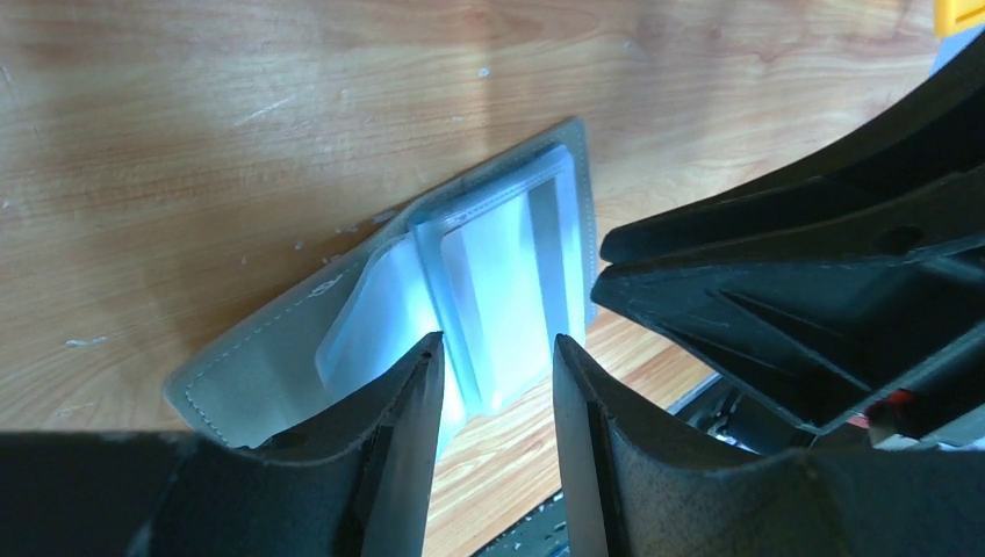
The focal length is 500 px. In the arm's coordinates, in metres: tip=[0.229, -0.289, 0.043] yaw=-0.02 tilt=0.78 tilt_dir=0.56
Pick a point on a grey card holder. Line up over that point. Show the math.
Grey card holder: pixel (473, 269)
Going straight down, the gripper lands at: (447, 307)
Gap right in the image ≈ 0.010 m
Gap up in the image ≈ 0.011 m
Image right, in the arm's axes = (cos(yaw), sin(yaw)) = (cos(-0.02), sin(-0.02)) = (1.000, -0.020)
Image up, in the arm's axes = (-sin(yaw), cos(yaw)) = (0.020, 1.000)
Move = gap right × image right + gap up × image up = 0.010 × (1.000, -0.020) + 0.011 × (0.020, 1.000) = (0.010, 0.011) m
New position = tip + move = (0.229, -0.289) + (0.010, 0.011) = (0.239, -0.278) m
Distance to move = √(0.010² + 0.011²) = 0.015 m
Lined up before moving (within 0.02 m)? 0.015 < 0.02, so yes
